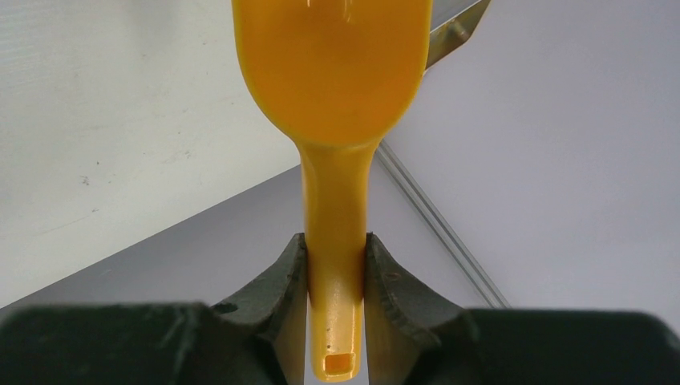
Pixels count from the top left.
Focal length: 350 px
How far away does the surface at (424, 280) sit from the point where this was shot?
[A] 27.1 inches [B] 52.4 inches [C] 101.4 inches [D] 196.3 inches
[A]
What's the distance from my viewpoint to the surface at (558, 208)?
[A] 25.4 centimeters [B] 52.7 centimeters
[B]
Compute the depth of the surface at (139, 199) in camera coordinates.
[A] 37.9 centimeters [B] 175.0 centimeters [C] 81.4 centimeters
[A]
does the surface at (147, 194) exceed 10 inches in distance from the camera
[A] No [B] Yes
[B]
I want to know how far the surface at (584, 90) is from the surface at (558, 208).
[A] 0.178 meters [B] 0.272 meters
[A]
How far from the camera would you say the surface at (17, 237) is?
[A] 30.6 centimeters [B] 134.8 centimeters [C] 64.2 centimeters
[A]
